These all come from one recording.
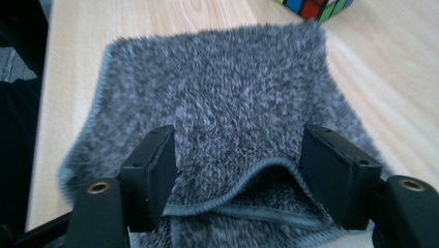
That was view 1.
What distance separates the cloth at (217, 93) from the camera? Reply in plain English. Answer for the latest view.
That's 0.148 metres.
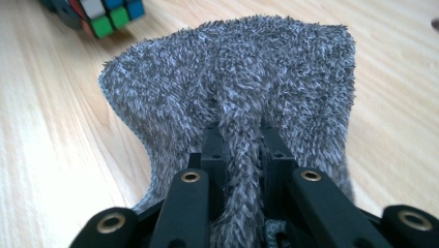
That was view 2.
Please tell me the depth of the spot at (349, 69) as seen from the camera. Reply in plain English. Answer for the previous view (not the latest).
0.175 metres or so.
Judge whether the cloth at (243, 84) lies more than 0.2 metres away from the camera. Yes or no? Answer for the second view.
no
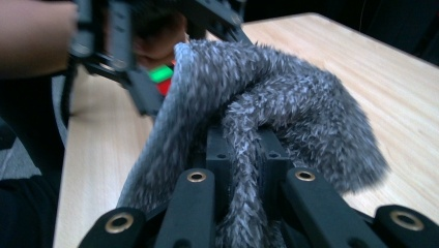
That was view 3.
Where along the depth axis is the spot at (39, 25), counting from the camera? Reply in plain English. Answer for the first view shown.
The camera is 0.319 metres from the spot at (39, 25).
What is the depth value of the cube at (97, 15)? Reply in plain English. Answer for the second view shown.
About 0.198 metres from the camera.
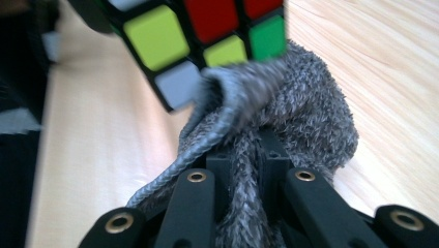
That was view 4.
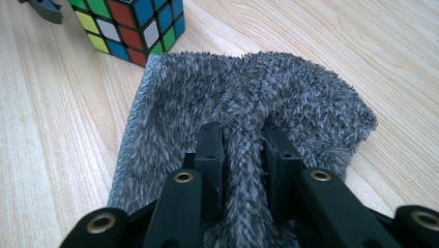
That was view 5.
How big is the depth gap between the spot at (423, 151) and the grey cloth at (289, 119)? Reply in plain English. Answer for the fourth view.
I'd say 0.085 metres.
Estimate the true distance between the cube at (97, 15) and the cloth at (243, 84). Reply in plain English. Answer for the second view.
I get 0.166 metres.
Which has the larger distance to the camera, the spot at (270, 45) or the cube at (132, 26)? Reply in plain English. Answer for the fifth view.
The spot at (270, 45), it's more distant.
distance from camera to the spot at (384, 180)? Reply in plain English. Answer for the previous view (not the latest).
0.167 metres or so.
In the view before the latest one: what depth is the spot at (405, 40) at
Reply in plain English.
The camera is 0.266 metres from the spot at (405, 40).
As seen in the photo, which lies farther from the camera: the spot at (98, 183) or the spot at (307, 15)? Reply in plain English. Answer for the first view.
The spot at (307, 15) is deeper.
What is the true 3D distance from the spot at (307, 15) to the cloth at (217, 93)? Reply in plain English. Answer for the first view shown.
Somewhere around 0.117 metres.
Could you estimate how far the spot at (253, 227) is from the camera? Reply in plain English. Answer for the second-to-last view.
About 0.070 metres.
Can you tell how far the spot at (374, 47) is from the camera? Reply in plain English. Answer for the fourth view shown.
The camera is 0.261 metres from the spot at (374, 47).
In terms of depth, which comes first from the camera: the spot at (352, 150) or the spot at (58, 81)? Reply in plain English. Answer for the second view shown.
The spot at (352, 150) is nearer the lens.
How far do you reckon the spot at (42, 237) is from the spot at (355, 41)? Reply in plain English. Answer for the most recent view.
About 0.271 metres apart.
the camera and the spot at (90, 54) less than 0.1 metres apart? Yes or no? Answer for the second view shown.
no
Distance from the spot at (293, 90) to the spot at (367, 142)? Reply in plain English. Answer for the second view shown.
Estimated: 0.097 metres.
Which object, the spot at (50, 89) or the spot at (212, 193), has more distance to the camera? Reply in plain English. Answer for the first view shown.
I think the spot at (50, 89).
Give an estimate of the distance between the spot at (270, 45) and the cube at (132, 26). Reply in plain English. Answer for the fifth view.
approx 0.114 metres
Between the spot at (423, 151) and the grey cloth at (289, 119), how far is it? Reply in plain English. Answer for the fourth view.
Roughly 0.162 metres.
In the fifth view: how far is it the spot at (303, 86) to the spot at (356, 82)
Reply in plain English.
0.103 metres or so.
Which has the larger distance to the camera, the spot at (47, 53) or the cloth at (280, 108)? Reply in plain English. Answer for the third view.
the spot at (47, 53)
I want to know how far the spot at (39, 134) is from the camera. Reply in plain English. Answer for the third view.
0.416 metres from the camera.
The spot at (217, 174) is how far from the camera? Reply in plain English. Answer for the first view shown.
Roughly 0.105 metres.
